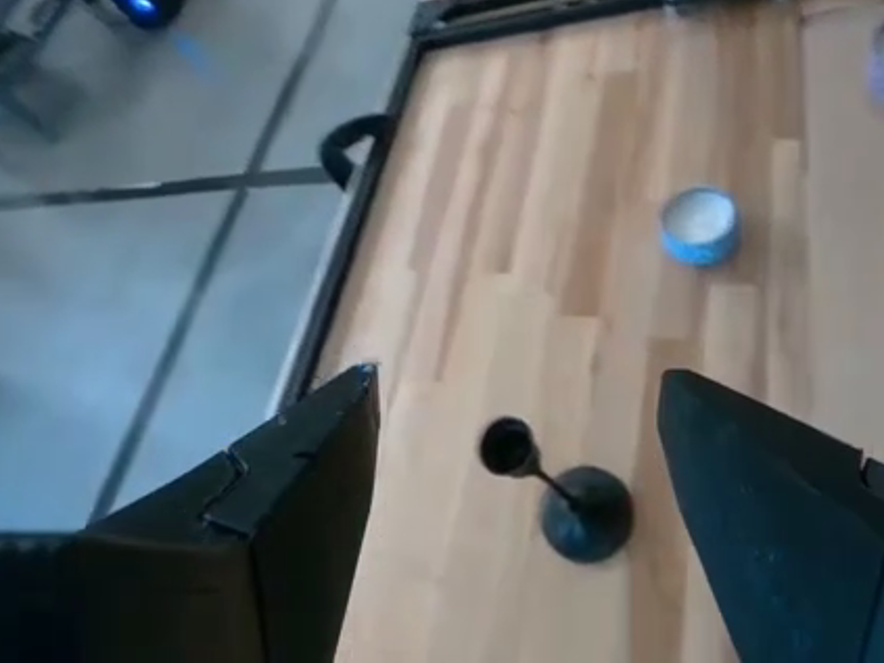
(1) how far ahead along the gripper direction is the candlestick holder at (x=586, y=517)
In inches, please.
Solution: 11.8 in
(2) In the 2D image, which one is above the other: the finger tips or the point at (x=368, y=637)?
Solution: the finger tips
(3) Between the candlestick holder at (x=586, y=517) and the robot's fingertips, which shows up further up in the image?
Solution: the robot's fingertips
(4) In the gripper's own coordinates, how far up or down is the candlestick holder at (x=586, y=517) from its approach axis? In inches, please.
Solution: down by 10.2 in
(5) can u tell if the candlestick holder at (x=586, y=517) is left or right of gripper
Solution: right
